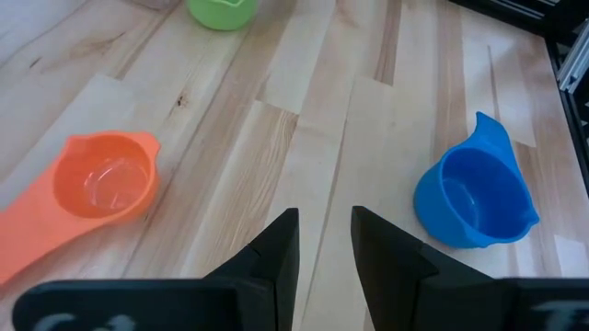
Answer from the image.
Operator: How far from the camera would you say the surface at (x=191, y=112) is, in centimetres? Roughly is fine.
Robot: about 26 centimetres
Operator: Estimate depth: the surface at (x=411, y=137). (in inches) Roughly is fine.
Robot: about 12 inches
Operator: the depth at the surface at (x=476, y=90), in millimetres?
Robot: about 359 millimetres
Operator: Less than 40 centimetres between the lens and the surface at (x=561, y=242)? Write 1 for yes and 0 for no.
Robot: 1
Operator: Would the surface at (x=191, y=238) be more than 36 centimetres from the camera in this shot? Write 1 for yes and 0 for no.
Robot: 0
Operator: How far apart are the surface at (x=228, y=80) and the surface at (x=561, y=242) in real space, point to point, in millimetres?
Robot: about 352 millimetres
